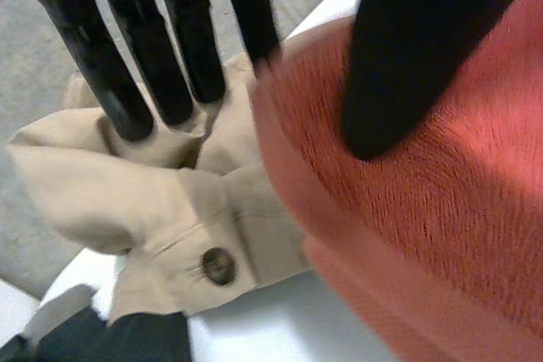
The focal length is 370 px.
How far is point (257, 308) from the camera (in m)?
0.203
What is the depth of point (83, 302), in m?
0.358
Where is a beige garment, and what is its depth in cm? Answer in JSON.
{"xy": [119, 197], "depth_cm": 22.0}
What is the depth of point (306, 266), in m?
0.162
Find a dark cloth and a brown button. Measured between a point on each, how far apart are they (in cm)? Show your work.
Dark cloth: pixel (143, 343), depth: about 21.3 cm
Brown button: pixel (217, 261), depth: about 17.6 cm
Gap in the image plane: about 7.4 cm
Depth gap = 21.3 - 17.6 = 3.7 cm
Distance = sqrt(gap in the image plane^2 + depth gap^2) = sqrt(7.4^2 + 3.7^2) = 8.3 cm
